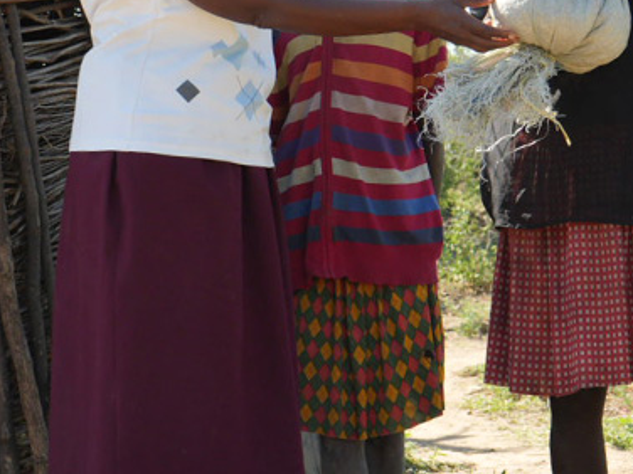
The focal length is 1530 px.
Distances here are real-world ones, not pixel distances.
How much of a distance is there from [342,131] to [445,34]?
0.59m

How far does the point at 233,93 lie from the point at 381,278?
0.67 metres

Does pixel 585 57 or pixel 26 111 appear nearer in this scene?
pixel 585 57

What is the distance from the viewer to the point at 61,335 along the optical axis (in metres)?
3.36

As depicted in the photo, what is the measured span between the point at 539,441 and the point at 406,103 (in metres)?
3.35

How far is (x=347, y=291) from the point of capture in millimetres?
3709

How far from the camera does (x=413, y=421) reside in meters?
3.73

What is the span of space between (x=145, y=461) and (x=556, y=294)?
3.13 ft

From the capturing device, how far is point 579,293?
10.8 ft

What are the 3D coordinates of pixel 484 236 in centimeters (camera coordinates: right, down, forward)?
(127, -1, 1154)

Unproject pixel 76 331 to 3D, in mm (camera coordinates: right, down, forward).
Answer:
(-508, 201, 3302)

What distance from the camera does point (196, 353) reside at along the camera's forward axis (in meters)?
3.23

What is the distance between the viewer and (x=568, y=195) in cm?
330

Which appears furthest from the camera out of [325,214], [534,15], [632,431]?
[632,431]

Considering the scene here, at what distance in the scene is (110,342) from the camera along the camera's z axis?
3215mm

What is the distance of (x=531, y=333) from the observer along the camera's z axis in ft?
11.2

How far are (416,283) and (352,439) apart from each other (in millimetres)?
406

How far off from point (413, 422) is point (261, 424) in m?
0.55

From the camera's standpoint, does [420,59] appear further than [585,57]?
Yes

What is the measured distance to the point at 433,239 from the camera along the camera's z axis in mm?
3733

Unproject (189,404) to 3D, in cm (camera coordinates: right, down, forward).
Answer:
(-26, 35, 323)

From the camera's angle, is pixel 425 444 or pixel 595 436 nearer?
pixel 595 436

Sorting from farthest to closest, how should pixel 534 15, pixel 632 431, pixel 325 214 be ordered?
pixel 632 431 > pixel 325 214 > pixel 534 15
